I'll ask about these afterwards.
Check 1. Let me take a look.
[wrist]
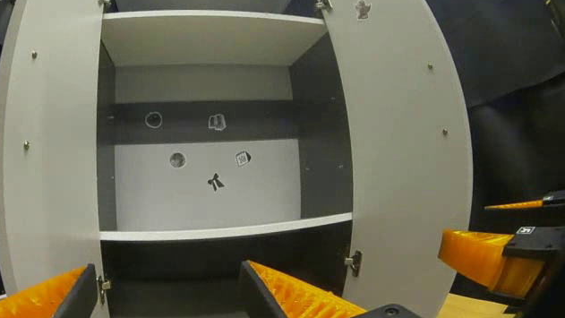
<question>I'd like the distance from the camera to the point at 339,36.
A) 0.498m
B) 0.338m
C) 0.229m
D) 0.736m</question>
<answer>A) 0.498m</answer>
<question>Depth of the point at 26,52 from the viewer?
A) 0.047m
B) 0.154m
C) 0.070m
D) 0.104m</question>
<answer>B) 0.154m</answer>
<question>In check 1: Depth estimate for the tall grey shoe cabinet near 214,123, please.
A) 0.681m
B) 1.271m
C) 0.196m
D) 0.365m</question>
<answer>A) 0.681m</answer>
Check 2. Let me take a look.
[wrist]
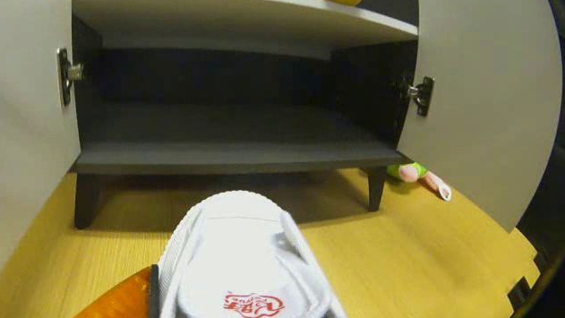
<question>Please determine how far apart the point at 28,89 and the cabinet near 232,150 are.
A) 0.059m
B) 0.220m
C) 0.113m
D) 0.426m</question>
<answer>B) 0.220m</answer>
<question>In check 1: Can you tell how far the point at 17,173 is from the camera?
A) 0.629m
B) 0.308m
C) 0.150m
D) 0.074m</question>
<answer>C) 0.150m</answer>
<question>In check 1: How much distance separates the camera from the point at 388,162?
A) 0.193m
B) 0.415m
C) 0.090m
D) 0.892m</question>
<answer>B) 0.415m</answer>
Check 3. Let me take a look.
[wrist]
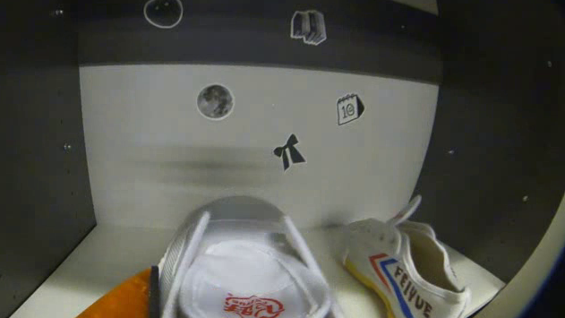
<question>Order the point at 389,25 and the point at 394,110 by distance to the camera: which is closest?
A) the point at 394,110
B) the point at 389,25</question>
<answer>B) the point at 389,25</answer>
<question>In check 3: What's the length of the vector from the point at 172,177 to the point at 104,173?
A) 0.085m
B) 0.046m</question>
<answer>A) 0.085m</answer>
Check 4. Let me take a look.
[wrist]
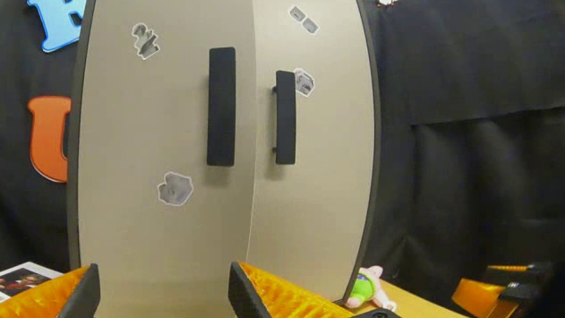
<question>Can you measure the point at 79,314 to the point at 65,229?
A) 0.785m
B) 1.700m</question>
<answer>A) 0.785m</answer>
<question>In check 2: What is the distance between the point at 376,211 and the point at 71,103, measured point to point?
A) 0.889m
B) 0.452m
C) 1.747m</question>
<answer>B) 0.452m</answer>
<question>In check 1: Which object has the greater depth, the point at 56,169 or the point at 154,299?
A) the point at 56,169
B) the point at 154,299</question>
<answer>B) the point at 154,299</answer>
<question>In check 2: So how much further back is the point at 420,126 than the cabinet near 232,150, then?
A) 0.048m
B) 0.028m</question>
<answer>A) 0.048m</answer>
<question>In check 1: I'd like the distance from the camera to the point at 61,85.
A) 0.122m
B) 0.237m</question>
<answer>B) 0.237m</answer>
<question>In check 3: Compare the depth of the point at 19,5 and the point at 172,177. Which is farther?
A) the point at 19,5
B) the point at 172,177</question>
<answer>B) the point at 172,177</answer>
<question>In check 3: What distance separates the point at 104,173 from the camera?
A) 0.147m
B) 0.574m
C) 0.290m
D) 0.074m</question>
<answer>C) 0.290m</answer>
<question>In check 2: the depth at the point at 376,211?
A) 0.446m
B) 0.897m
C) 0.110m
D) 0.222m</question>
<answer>A) 0.446m</answer>
